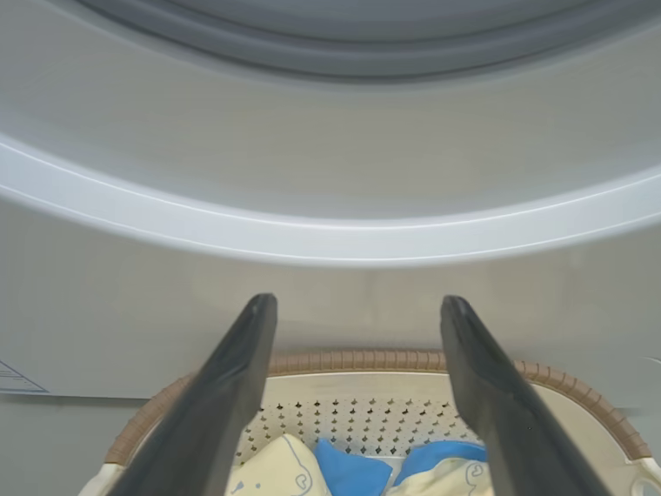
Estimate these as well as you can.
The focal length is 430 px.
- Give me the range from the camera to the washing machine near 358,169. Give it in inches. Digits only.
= 6.7
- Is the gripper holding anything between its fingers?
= No, nothing
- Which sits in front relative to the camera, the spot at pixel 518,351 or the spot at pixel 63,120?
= spot at pixel 63,120
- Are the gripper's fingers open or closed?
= Open
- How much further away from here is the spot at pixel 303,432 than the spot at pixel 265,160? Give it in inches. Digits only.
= 5.4
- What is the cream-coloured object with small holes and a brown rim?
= A basket
